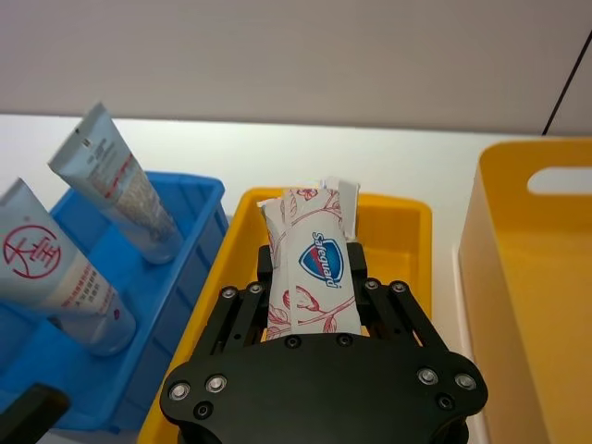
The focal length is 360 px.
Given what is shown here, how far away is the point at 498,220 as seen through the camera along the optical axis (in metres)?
0.370

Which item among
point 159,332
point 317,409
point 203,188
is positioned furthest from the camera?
point 203,188

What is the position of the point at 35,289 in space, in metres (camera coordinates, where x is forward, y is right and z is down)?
(0.253, -0.184, 0.048)

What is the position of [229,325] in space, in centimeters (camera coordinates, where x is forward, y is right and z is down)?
(14.4, -2.7, 4.1)

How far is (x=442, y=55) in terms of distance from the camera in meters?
0.443

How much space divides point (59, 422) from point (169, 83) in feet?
1.553

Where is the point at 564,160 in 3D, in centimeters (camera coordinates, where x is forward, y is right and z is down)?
(31.0, 23.0, -5.2)

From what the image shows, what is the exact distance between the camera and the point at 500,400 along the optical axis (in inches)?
9.43

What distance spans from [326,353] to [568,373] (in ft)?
0.954

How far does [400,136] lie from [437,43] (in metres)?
0.126

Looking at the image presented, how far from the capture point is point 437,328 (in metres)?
0.334

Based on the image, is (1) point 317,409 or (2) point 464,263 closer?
(1) point 317,409

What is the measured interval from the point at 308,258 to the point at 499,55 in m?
0.418

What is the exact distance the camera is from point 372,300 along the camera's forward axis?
151 mm

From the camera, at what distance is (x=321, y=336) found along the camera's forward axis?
0.399ft

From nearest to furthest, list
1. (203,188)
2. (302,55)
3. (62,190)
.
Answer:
(203,188), (302,55), (62,190)

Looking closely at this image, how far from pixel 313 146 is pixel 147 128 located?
28.8 cm

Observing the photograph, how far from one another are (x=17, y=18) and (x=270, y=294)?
632 mm

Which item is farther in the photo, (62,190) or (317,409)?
(62,190)

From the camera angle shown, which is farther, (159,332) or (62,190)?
(62,190)

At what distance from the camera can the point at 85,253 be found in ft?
1.386

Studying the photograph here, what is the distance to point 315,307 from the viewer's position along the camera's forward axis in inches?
5.82

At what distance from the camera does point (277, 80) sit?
1.697 feet
